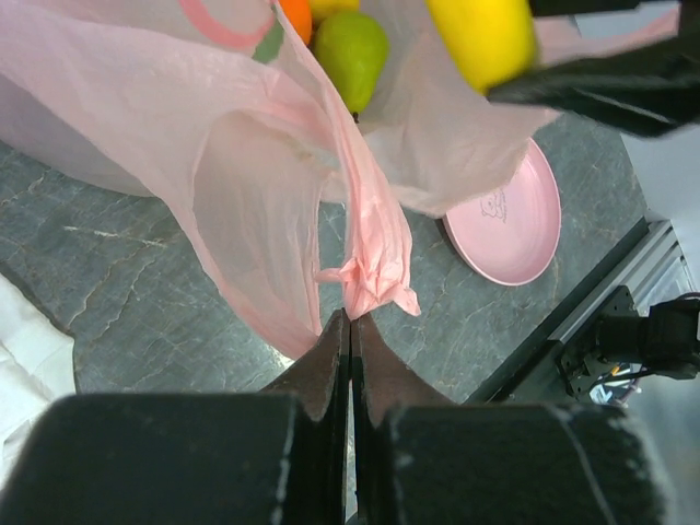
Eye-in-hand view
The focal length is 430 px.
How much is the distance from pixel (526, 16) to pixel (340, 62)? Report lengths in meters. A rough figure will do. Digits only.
0.22
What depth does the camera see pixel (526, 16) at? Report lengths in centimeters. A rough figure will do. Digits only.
17
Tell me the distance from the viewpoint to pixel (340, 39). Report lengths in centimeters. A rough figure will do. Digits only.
36
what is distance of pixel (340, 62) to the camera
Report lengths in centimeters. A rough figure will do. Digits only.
36
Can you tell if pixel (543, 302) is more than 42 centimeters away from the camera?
yep
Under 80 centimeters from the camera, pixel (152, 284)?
yep
